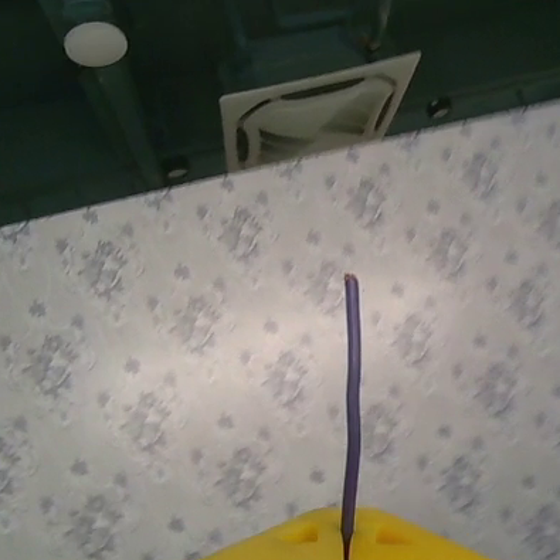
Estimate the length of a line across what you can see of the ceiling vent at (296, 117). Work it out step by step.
Physical size ≈ 80.8 cm
Edges: (224, 134), (403, 94)
Size in pixels = √((403 - 224)² + (134 - 94)²) = 183 px
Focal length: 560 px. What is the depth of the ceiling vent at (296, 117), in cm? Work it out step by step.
Depth = focal length × physical size / size in pixels = 560 × 80.8 / 183 = 247.3 cm
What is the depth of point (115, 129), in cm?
200.1
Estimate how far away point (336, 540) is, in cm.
7.9
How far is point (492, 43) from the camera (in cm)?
258.2
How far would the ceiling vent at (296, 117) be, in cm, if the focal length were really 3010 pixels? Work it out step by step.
Depth = focal length × physical size / size in pixels = 3010 × 80.8 / 183 = 1329.0 cm
